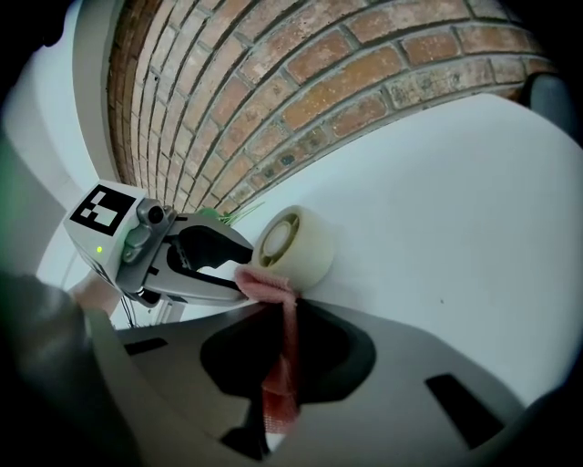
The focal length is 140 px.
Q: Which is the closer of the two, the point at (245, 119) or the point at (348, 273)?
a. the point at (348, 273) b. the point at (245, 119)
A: a.
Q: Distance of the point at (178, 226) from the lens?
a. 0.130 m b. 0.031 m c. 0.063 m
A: a.
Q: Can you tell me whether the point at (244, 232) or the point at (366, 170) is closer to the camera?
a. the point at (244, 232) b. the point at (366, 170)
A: b.
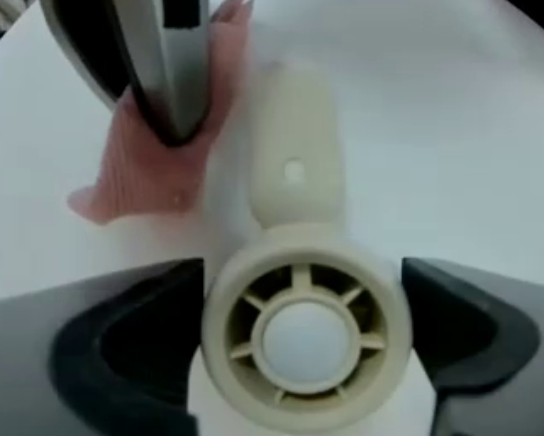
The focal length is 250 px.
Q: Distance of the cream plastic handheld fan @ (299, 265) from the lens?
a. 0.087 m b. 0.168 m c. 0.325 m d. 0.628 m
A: a.
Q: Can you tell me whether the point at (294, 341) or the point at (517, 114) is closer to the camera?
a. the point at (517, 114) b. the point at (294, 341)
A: b.
